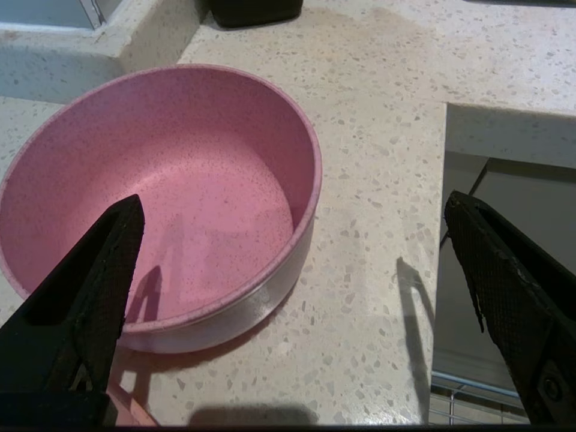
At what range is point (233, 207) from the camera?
0.186 m

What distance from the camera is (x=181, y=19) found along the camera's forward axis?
0.256 metres

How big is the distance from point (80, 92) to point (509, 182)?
285 mm

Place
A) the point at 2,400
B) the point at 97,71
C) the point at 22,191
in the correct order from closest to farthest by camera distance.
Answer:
the point at 2,400 < the point at 22,191 < the point at 97,71

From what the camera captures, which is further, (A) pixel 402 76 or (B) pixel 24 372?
(A) pixel 402 76

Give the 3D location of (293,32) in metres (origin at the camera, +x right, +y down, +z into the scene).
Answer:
(0.003, -0.125, 0.267)

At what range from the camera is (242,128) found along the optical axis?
7.06 inches

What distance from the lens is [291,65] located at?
0.248 meters

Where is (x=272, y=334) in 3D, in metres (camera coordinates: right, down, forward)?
(-0.006, 0.047, 0.155)

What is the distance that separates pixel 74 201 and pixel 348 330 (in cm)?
13.1

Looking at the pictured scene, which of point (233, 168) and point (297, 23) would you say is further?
point (297, 23)

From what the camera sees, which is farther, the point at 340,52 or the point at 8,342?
the point at 340,52

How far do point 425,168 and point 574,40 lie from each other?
0.135 m

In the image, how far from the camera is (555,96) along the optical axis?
0.218 meters

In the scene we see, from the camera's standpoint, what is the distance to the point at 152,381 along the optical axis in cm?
14.8

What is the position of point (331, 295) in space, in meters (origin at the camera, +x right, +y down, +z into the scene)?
(0.018, 0.033, 0.163)

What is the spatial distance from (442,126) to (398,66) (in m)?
0.052

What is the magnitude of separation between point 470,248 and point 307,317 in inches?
2.88

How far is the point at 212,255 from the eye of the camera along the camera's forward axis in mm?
173

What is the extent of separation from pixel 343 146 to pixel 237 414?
0.137 metres

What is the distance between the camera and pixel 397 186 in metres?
0.192

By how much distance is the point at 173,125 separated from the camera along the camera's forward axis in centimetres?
18.5

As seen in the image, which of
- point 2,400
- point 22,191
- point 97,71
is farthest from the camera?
point 97,71
